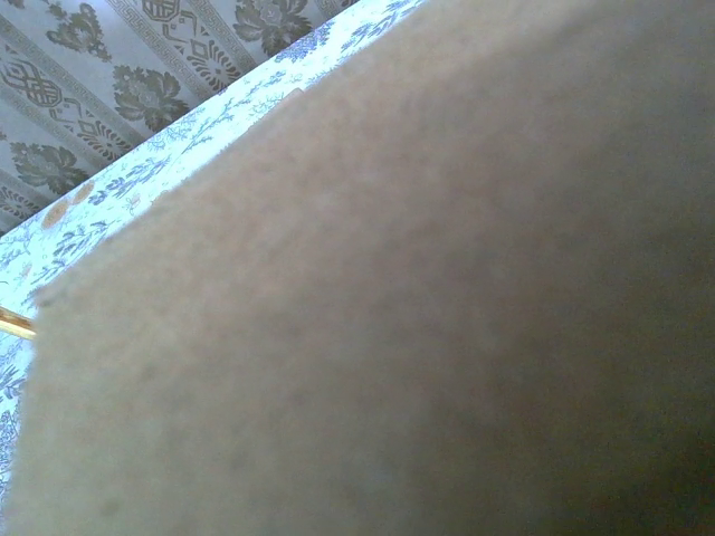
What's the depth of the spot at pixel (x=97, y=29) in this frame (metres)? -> 0.356 metres.
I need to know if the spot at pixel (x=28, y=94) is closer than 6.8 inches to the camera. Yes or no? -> No.
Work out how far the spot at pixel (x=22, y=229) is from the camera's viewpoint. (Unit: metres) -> 0.461 metres.
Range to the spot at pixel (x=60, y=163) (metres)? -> 0.446 metres.
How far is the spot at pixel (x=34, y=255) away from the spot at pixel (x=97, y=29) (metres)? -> 0.216 metres.
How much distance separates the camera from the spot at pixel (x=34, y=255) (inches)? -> 16.3 inches.
